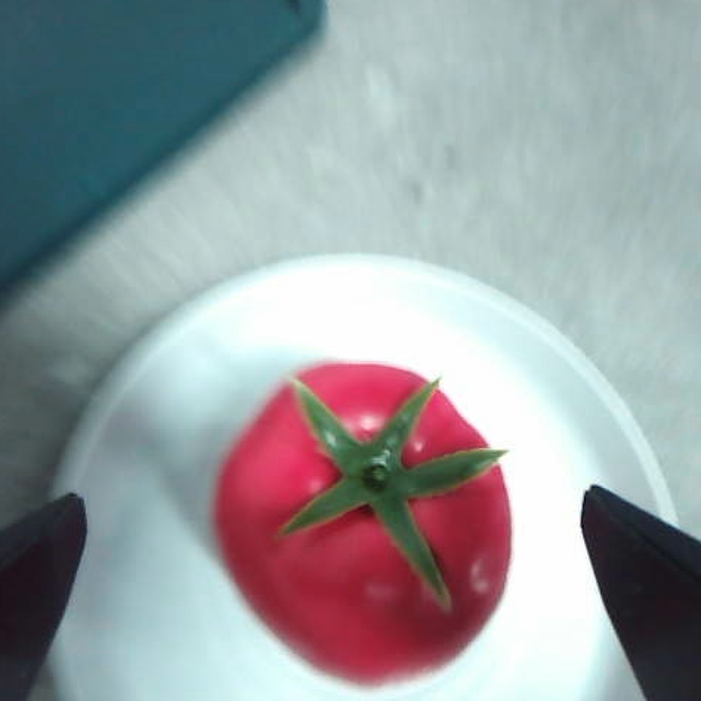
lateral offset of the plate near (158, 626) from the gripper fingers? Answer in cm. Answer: The side-to-side move that centers the gripper on the plate near (158, 626) is 5.3 cm to the left.
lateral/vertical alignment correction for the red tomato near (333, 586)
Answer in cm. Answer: Relative to where the gripper currently aims, the red tomato near (333, 586) lies 0.2 cm to the left and 2.9 cm down.
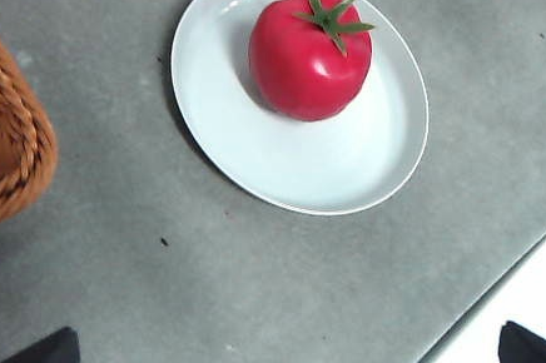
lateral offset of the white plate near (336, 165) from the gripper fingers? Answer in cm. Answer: The side-to-side move that centers the gripper on the white plate near (336, 165) is 3.0 cm to the right.
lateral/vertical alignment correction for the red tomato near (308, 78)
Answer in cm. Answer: Relative to where the gripper currently aims, the red tomato near (308, 78) lies 0.9 cm to the right and 2.3 cm up.
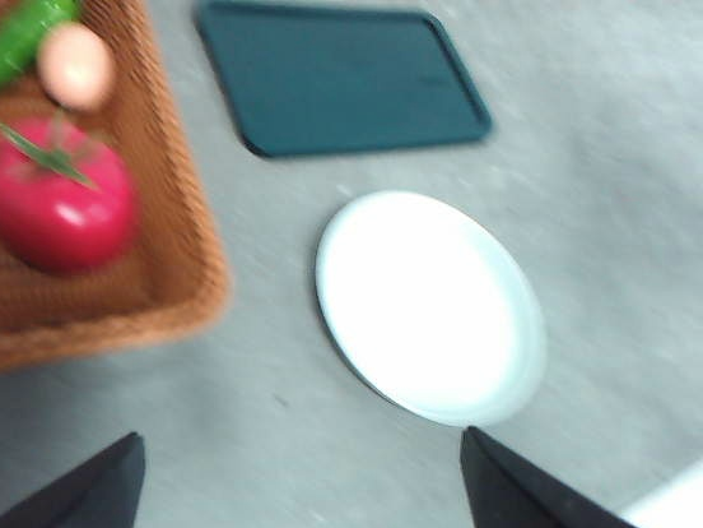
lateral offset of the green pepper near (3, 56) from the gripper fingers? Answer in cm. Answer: The side-to-side move that centers the gripper on the green pepper near (3, 56) is 19.3 cm to the left.
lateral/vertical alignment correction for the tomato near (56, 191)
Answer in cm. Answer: Relative to where the gripper currently aims, the tomato near (56, 191) lies 12.8 cm to the left and 2.2 cm up.
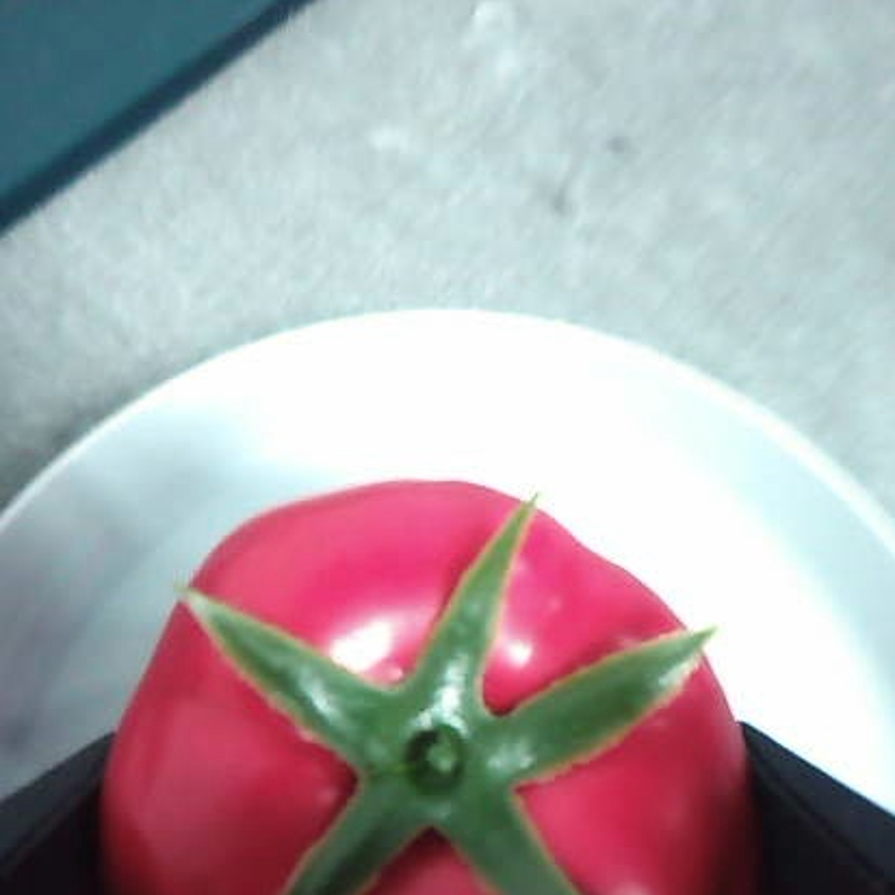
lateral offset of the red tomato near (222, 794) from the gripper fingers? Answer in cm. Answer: The side-to-side move that centers the gripper on the red tomato near (222, 794) is 2.0 cm to the left.
